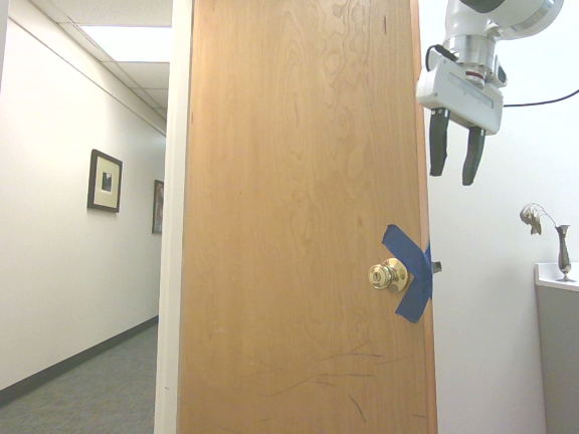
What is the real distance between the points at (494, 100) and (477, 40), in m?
0.12
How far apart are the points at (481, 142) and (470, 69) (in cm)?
12.2
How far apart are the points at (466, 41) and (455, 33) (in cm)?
2.4
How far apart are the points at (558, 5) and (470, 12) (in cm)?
11.9
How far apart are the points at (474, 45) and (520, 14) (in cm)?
7.3
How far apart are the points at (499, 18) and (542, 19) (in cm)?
6.5
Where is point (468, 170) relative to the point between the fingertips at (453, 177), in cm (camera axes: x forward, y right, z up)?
2.6, 3.4, 1.3
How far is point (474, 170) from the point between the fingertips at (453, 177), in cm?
4.7
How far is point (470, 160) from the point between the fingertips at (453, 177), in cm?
5.4
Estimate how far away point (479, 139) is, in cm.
66.1
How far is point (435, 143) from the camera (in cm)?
60.4
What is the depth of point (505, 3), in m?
0.53
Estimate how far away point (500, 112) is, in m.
0.68
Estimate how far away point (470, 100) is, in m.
0.63
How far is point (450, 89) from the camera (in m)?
0.60
